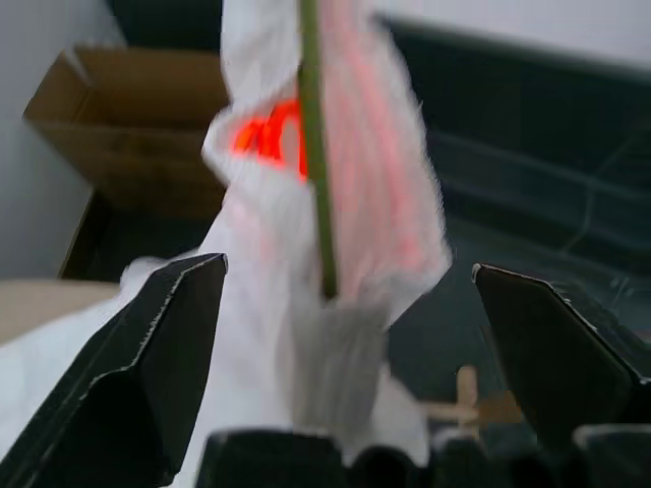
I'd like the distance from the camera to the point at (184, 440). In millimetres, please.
Around 73 millimetres.
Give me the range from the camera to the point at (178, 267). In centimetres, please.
Its depth is about 8.4 centimetres.
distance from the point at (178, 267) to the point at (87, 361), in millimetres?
I'd say 27 millimetres.
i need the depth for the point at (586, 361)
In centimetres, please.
The depth is 6.6 centimetres.
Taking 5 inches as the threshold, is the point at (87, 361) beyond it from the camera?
no
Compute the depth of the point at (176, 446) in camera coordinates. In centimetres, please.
It's 7.0 centimetres away.
